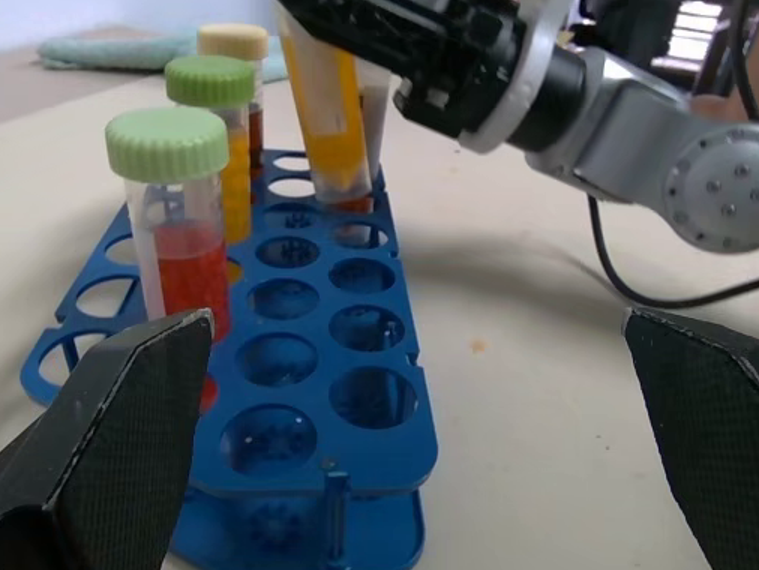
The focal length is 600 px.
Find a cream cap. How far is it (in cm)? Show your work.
Location: (234, 44)
Opposite edges: (198, 42), (267, 42)
Size in pixels = 267 - 198 = 69 px
Actual size ~ 3.2 cm
Distance from the camera = focal length * actual size / size in pixels = 600 * 3.2 / 69 = 27.8 cm
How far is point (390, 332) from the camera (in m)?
0.222
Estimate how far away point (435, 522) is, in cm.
19.6
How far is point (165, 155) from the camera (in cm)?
16.1
